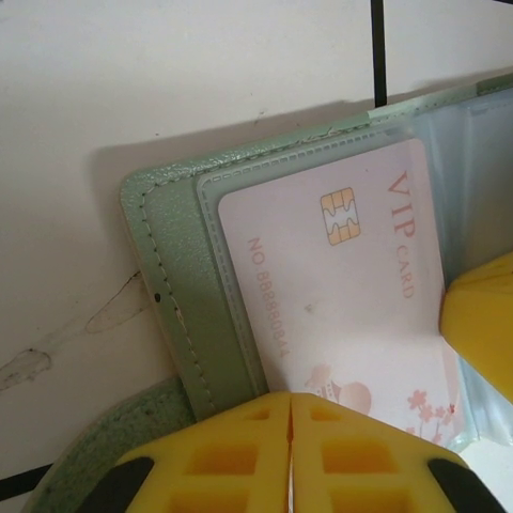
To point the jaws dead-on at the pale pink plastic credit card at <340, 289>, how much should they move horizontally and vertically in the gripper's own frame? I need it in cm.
1.2 centimeters to the right and 2.2 centimeters up
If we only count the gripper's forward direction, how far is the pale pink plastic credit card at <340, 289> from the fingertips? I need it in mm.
17 millimeters
